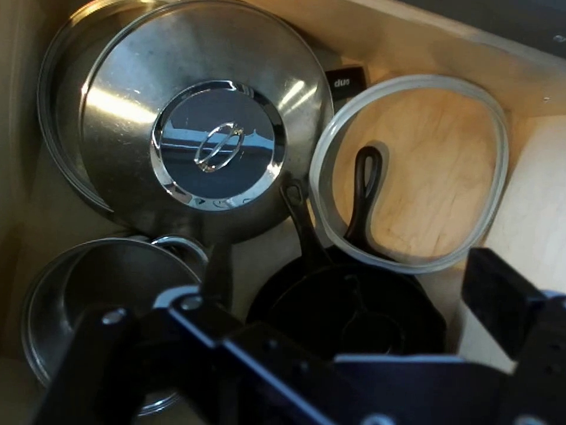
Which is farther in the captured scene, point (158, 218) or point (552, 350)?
point (158, 218)

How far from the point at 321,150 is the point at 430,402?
24.3 cm

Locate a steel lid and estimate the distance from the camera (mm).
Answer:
[210, 118], 297 mm

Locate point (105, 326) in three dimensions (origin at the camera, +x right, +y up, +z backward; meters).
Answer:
(-0.042, -0.027, -0.102)

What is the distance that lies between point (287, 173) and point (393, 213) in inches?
3.94

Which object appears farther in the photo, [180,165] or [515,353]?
[180,165]

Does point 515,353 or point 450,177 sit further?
point 450,177

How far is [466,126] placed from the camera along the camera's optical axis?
1.138 feet

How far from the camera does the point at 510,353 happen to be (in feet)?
0.442

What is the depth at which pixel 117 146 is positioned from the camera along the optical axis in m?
0.293

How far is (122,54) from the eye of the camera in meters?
0.276

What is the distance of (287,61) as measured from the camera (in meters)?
0.298

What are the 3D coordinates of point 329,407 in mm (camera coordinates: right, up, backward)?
(8, -33, -72)

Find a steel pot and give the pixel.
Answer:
[109,277]

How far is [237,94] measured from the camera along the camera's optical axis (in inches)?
11.63

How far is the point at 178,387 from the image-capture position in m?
0.116

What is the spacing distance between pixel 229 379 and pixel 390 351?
0.826 ft

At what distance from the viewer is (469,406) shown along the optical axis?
84 mm

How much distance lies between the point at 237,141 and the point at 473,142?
18.8cm
